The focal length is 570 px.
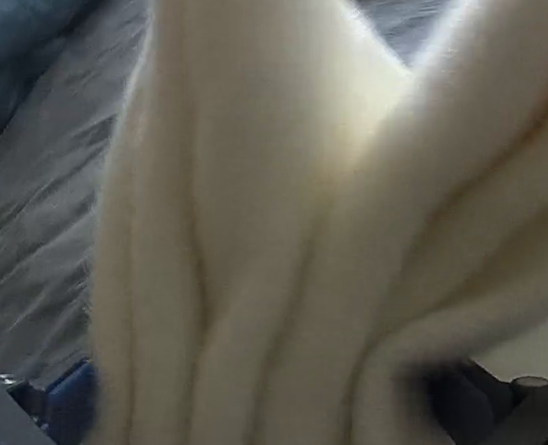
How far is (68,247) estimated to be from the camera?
0.467 metres

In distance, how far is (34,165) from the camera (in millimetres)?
648

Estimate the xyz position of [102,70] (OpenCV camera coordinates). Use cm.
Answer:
(-23.6, -21.0, 74.1)

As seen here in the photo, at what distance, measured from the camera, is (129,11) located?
877 millimetres

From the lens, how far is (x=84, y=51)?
0.848 meters

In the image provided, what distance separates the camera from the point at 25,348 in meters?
0.400

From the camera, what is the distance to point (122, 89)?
0.659 metres

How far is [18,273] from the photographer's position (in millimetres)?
483

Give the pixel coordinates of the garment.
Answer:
(277,234)

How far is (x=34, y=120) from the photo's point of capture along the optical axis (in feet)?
2.468
